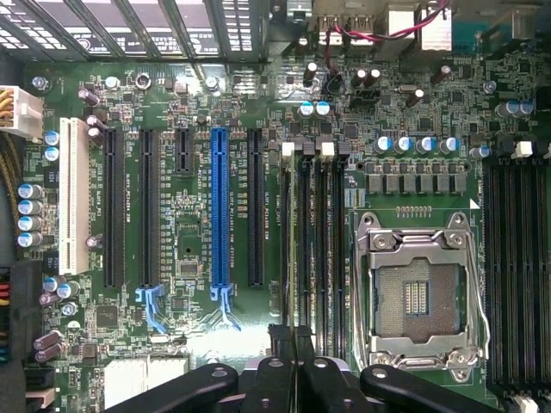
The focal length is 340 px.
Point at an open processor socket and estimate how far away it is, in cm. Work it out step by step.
Pixel: (418, 292)
Endpoints: (420, 229), (420, 369)
Span in pixels = 369 - 229 = 140 px
Real span ≈ 8.3 cm
Distance from the camera = focal length * real span / span in pixels = 340 * 8.3 / 140 = 20.2 cm
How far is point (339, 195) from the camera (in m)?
0.201
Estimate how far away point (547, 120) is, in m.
0.210
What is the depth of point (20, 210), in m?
0.188
